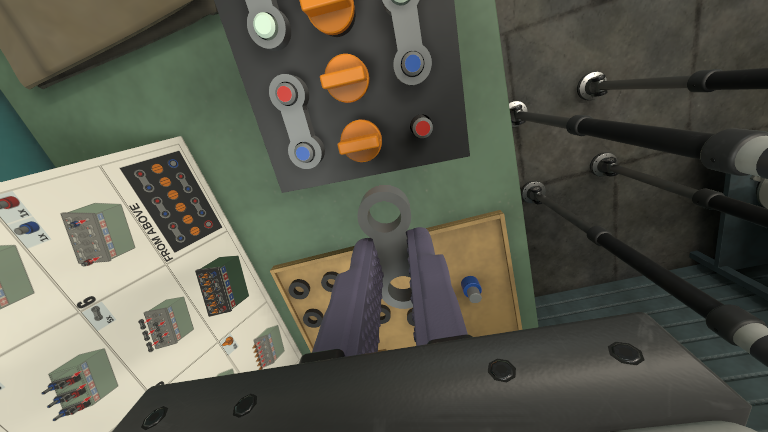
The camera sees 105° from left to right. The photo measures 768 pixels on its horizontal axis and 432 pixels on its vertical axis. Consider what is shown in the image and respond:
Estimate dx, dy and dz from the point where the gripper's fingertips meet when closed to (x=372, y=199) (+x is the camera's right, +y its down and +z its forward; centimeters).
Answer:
(-1.1, -2.5, -1.8)

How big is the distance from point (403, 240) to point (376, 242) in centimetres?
1.3

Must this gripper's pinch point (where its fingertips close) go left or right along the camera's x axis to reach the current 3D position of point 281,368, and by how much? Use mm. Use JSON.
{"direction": "left", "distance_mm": 28}

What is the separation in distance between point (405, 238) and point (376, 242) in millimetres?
14

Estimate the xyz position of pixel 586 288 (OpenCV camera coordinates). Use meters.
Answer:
(0.957, 0.343, 1.392)

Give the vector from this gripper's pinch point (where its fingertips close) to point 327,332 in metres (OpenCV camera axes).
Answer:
(-0.023, 0.019, -0.060)

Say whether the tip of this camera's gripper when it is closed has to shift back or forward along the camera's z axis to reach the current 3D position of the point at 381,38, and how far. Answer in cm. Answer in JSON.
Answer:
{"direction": "forward", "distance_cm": 4.7}

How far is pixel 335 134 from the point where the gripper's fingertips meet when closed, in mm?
115

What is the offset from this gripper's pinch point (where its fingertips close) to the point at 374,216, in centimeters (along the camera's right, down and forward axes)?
(-2.0, -1.7, 28.3)

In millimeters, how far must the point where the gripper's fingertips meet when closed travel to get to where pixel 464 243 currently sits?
304

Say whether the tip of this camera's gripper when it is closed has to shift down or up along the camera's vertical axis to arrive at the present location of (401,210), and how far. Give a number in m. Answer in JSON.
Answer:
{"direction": "up", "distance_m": 0.020}

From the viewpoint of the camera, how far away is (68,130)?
0.406 m

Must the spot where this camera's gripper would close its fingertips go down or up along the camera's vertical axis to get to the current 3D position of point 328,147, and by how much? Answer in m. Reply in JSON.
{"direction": "up", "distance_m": 0.070}

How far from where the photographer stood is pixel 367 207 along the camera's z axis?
13.6 cm

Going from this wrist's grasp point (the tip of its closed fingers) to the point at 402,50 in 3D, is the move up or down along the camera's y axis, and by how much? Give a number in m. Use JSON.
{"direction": "up", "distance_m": 0.125}

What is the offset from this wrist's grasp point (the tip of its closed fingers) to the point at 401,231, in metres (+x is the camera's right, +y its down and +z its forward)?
(0.003, -0.010, -0.012)

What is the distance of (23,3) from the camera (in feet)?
1.070

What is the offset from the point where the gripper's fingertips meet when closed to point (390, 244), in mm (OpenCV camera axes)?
(-2, -4, -9)

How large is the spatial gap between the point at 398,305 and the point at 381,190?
0.063 metres

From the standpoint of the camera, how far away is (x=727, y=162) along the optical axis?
15.09 inches
